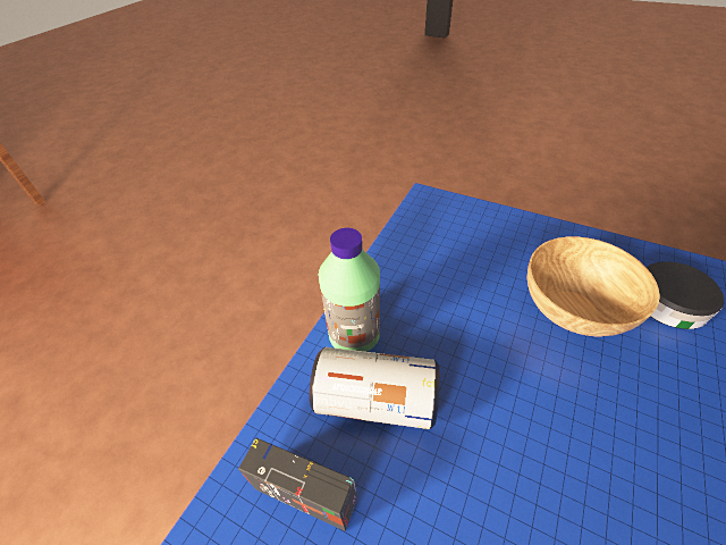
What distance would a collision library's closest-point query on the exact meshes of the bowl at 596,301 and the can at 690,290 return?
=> 2 centimeters
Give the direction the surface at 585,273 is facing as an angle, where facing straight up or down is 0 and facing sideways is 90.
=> 48°
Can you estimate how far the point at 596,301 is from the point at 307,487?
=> 41 centimeters
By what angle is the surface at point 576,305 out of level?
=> 0°
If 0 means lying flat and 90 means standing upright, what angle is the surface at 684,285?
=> 0°
